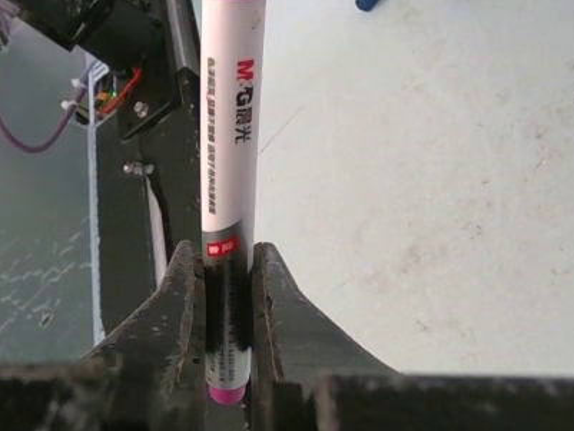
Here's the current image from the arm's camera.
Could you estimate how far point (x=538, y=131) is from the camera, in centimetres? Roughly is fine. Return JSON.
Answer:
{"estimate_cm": 33}
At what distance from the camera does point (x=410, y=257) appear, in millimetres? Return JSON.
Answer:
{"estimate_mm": 349}
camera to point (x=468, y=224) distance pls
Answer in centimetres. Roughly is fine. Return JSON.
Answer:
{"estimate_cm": 34}
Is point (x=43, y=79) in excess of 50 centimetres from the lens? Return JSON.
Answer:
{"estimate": true}
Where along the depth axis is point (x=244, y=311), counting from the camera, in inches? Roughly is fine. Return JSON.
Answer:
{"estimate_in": 5}
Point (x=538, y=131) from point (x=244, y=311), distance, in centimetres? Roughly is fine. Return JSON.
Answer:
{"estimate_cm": 26}
